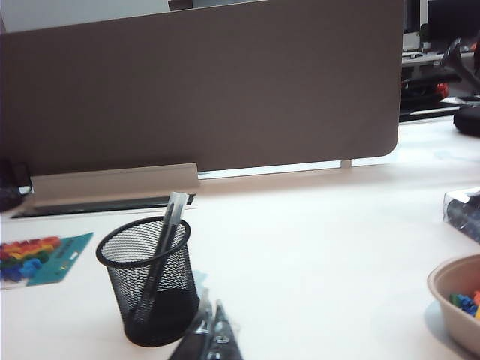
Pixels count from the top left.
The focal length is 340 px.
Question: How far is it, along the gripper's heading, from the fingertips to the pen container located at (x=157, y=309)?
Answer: 151 millimeters

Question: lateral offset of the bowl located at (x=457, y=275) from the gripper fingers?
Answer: Right: 210 millimeters

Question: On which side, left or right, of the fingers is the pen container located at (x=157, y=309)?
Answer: Left

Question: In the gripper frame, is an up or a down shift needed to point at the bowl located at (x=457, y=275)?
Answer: Down

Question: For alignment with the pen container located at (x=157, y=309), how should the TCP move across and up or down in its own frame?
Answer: Left: 77 millimeters, then down: 197 millimeters

